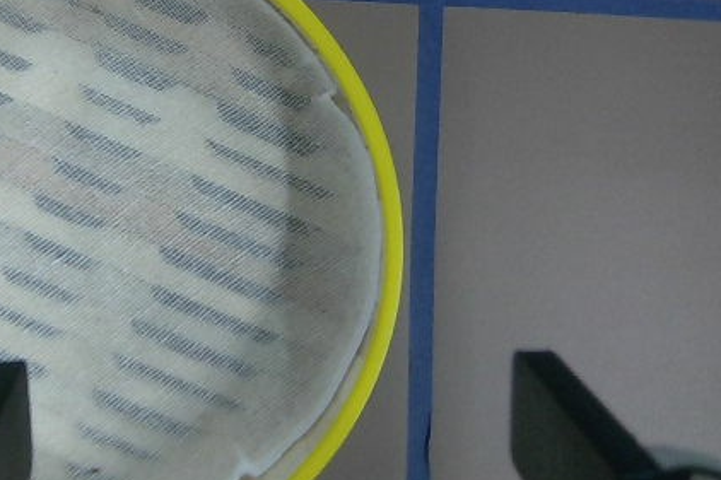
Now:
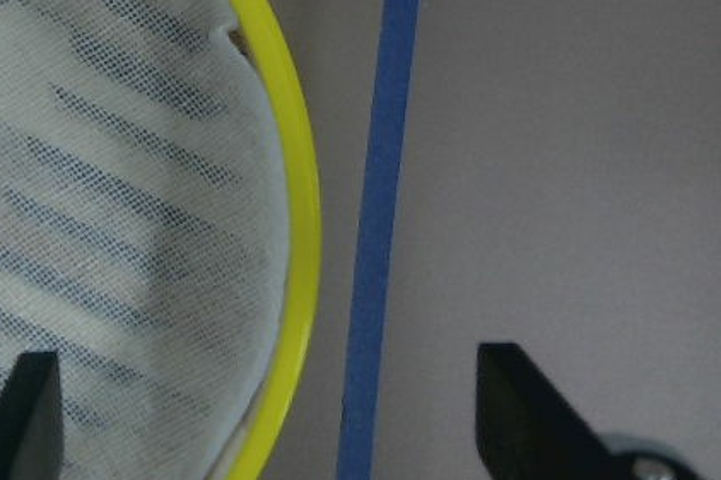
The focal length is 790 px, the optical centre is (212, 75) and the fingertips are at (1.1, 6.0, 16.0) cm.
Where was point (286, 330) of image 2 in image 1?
[386, 288]
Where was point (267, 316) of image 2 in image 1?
[366, 285]
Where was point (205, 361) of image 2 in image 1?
[323, 320]
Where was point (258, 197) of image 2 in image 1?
[352, 205]
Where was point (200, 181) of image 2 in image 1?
[310, 198]
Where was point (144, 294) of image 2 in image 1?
[277, 278]
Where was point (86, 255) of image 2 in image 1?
[236, 254]
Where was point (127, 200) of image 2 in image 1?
[261, 214]
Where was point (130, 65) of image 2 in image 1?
[258, 122]
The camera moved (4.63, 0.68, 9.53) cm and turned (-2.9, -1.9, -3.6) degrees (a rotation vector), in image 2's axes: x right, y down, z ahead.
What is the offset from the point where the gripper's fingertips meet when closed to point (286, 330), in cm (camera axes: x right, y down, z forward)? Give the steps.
Match in image 1: (386, 288)
Lens distortion: small
Without the rotation = (386, 288) rotated by (2.9, 1.9, 3.6) degrees = (399, 258)
Disparity in x = 399 - 286 = 113 px
Pixels from centre = 399 - 212 = 187 px
Depth = (focal length * move right - pixels from centre * move ahead) / disparity = (790 * 4.63 - 187 * 9.53) / 113 = (3657.7 - 1782.11) / 113 = 1875.59 / 113 = 16.6 cm
Right of the camera = (x - centre x) * depth / focal length = (286 - 212) * 16.6 / 790 = 1.6 cm
Down from the camera = (y - centre y) * depth / focal length = (330 - 75) * 16.6 / 790 = 5.4 cm
Offset = (right, down, depth) - fingertips = (1.6, 5.4, 16.6) - (1.1, 6.0, 16.0) = (0.5, -0.6, 0.6) cm
Would closing now pinch that exact spot? maybe
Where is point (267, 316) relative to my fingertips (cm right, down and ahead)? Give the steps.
Match in image 1: (366, 285)
Lens distortion: small
Without the rotation = (366, 285) rotated by (2.9, 1.9, 3.6) degrees = (379, 254)
Disparity in x = 379 - 267 = 112 px
Pixels from centre = 379 - 212 = 167 px
Depth = (focal length * move right - pixels from centre * move ahead) / disparity = (790 * 4.63 - 167 * 9.53) / 112 = (3657.7 - 1591.51) / 112 = 2066.19 / 112 = 18.4 cm
Right of the camera = (x - centre x) * depth / focal length = (267 - 212) * 18.4 / 790 = 1.3 cm
Down from the camera = (y - centre y) * depth / focal length = (316 - 75) * 18.4 / 790 = 5.6 cm
Offset = (right, down, depth) - fingertips = (1.3, 5.6, 18.4) - (1.1, 6.0, 16.0) = (0.2, -0.4, 2.4) cm
Would closing now pinch that exact spot? no
